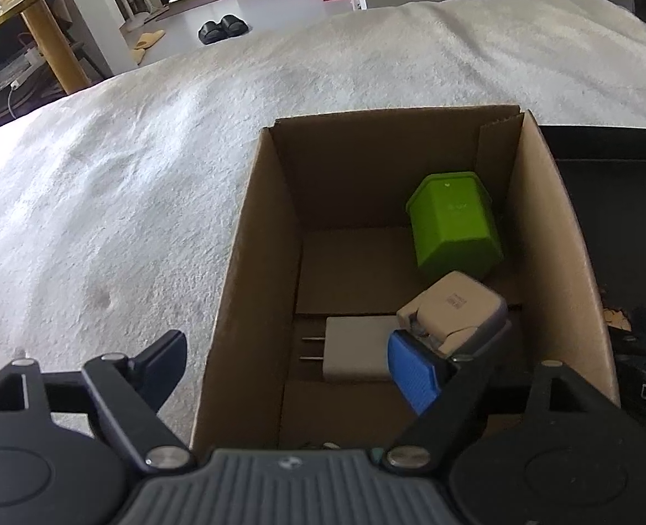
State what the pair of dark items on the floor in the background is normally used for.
Wearing on the feet
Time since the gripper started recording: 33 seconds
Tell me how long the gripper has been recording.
The gripper has been recording for 33 seconds.
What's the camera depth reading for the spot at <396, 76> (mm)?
414
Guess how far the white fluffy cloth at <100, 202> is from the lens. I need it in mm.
378
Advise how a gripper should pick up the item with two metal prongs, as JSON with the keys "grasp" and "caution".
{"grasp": "close the jaws on opposite sides of the plastic body", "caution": "avoid pressing on or bending the metal prongs"}
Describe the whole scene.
An open cardboard box sits on a pale, fluffy cloth, with a bright green object, a pale plug charger, a beige item and a blue item inside. Black gripper parts fill the bottom of the view, and a pair of dark slippers lies on the floor in the background.
